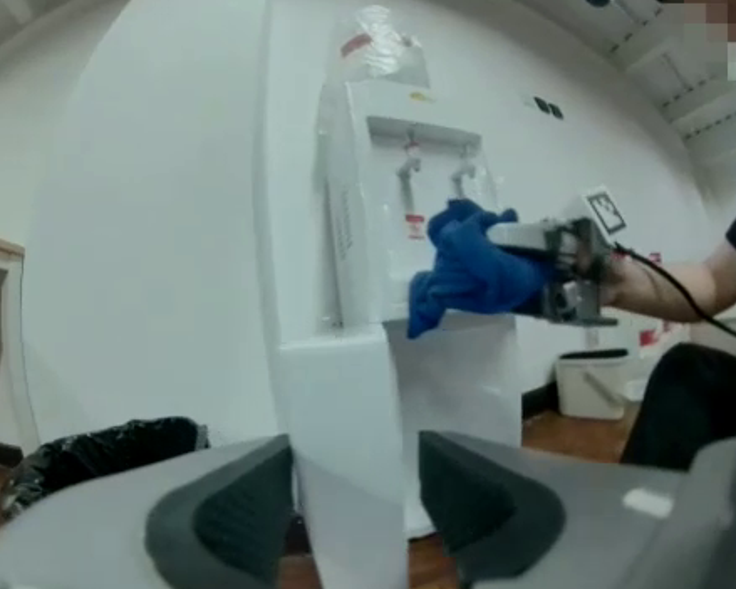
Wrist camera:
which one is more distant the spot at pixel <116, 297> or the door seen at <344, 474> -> The spot at pixel <116, 297> is further away.
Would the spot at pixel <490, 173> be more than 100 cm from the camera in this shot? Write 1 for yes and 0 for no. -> 0
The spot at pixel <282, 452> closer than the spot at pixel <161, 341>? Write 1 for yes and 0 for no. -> 1
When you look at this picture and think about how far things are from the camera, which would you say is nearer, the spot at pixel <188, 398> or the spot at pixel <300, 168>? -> The spot at pixel <188, 398>.
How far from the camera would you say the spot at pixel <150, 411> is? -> Estimated at 29.3 cm.
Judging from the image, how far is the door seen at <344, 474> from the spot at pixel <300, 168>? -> Estimated: 72.8 cm.
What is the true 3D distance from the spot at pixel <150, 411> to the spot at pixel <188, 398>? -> About 7.7 cm apart.
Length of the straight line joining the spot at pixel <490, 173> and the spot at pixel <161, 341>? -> Approximately 66.0 cm.
